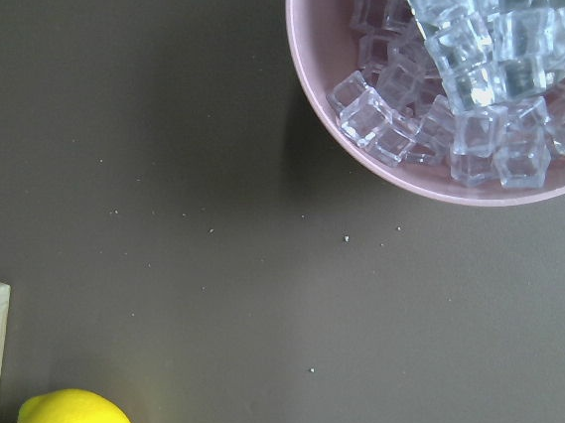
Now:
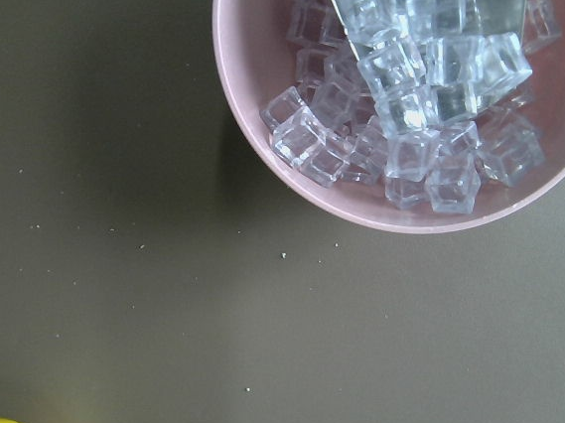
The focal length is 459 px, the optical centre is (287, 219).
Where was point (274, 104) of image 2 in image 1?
[339, 88]
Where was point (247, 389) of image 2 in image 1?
[312, 370]
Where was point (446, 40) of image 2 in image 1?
[515, 13]
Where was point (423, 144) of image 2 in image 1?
[492, 119]
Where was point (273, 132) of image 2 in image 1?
[339, 114]
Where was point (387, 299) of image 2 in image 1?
[451, 282]
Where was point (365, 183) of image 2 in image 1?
[430, 164]
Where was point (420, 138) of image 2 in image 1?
[488, 114]
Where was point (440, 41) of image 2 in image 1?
[509, 15]
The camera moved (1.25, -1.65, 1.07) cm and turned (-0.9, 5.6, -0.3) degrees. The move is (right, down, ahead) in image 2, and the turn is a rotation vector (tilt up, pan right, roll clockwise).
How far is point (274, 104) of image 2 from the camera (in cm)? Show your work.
Same point in image 1: (339, 88)
Lens distortion: small
Without the rotation = (339, 88) rotated by (0.9, -5.6, 0.3) degrees = (295, 81)
Parallax in y = 81 - 104 = -23 px
Pixels from centre = 81 - 219 = -138 px
Depth = (focal length * move down - pixels from centre * move ahead) / parallax = (459 * (-1.65) - (-138) * 1.07) / (-23) = (-757.35 - (-147.66)) / (-23) = -609.69 / (-23) = 26.5 cm
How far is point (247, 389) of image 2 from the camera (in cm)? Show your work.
Same point in image 1: (312, 370)
Lens distortion: small
Without the rotation = (312, 370) rotated by (0.9, -5.6, 0.3) degrees = (266, 362)
Parallax in y = 362 - 389 = -27 px
Pixels from centre = 362 - 219 = 143 px
Depth = (focal length * move down - pixels from centre * move ahead) / parallax = (459 * (-1.65) - 143 * 1.07) / (-27) = (-757.35 - 153.01) / (-27) = -910.36 / (-27) = 33.7 cm
